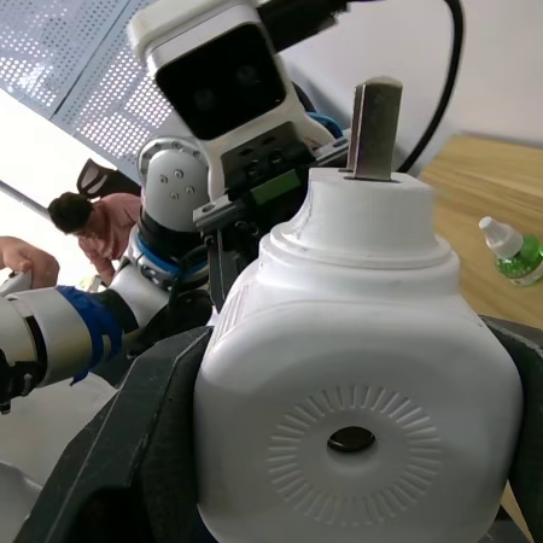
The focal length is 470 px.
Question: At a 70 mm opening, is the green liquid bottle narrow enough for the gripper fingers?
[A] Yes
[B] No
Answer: [A] Yes

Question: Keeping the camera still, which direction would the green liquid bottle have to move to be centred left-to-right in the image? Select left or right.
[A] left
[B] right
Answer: [A] left

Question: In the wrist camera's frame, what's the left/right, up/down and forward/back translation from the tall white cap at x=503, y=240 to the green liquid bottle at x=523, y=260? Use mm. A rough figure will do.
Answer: 20 mm to the right; 17 mm down; 5 mm forward

